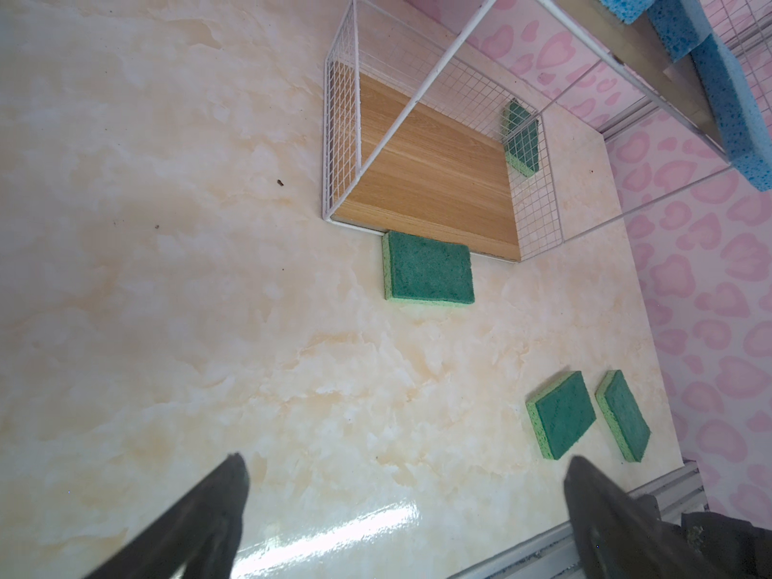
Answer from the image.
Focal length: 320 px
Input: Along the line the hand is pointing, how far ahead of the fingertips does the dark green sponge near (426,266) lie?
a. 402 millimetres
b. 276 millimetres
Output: b.
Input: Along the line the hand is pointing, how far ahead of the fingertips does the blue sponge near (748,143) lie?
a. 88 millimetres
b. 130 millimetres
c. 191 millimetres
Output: c.
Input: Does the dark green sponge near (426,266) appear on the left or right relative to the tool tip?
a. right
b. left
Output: a.
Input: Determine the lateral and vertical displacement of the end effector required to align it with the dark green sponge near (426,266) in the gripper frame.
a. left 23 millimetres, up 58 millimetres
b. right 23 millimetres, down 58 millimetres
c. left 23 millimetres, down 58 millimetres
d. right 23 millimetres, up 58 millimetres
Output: b.
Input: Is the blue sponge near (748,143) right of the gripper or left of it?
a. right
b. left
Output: a.
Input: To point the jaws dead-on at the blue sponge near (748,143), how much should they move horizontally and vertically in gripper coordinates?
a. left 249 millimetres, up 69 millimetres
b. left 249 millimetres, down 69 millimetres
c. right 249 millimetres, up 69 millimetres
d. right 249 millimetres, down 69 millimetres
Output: c.
